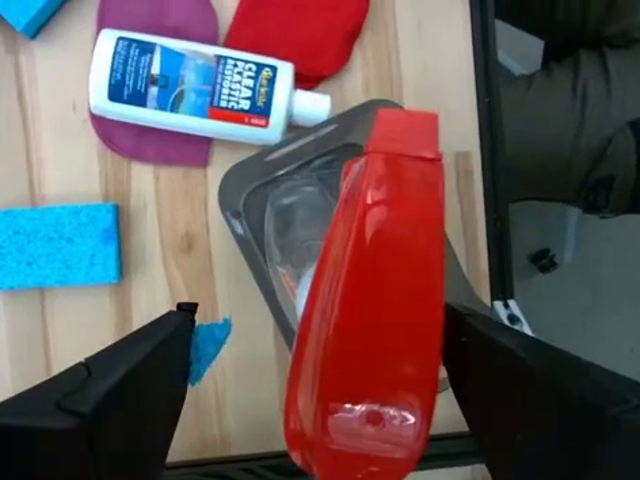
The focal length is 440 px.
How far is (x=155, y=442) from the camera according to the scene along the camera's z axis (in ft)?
0.26

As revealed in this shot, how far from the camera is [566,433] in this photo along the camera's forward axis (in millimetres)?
69

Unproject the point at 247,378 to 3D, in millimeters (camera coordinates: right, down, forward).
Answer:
(-61, 117, 363)

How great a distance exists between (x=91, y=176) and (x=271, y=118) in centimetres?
15.3

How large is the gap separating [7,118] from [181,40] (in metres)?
0.15

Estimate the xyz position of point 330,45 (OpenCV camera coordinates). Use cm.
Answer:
(0.8, -15.6, 35.6)

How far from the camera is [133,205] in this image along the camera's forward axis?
344 millimetres

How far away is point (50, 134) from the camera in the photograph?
0.33 m

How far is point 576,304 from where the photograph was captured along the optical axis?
1.37 m

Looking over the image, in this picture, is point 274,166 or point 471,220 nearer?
point 274,166

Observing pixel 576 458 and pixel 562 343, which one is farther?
pixel 562 343

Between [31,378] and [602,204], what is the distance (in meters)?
0.74

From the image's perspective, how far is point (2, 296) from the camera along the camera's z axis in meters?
0.33

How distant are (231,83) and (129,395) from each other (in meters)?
0.29

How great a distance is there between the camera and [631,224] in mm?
1384

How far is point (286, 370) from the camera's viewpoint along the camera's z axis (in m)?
0.37

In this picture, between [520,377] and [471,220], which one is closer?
[520,377]
